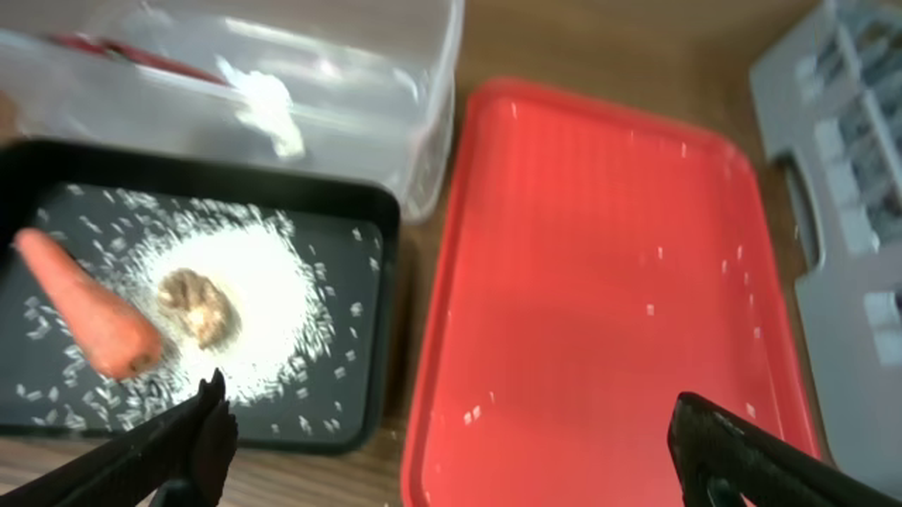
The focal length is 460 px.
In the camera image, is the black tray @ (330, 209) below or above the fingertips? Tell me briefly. In the camera image, the black tray @ (330, 209) is above the fingertips.
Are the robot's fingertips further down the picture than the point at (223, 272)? Yes.
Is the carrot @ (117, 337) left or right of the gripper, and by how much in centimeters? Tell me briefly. Maybe 18.6 cm left.
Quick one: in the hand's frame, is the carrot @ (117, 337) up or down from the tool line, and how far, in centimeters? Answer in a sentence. The TCP, moving up or down in the gripper's frame to center on the carrot @ (117, 337), needs to go 8.1 cm down.
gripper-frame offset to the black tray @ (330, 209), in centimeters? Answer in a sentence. You'd move 9.1 cm left, 5.0 cm down and 25.7 cm forward.
